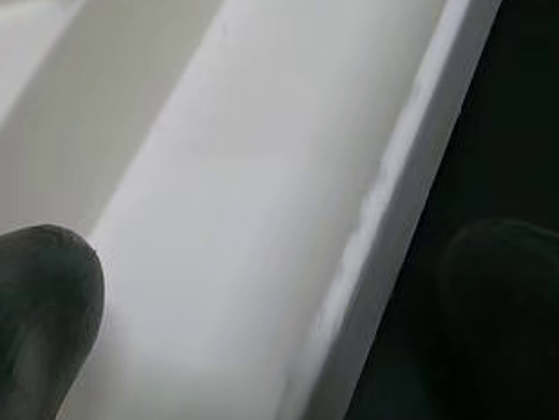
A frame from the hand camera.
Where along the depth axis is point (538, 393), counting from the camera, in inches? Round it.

3 in.

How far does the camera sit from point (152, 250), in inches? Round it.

5 in.

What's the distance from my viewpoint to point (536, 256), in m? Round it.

0.08 m.

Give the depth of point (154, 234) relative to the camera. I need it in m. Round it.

0.13 m.

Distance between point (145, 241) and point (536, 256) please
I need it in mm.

74 mm.

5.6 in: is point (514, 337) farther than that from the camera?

Nope.

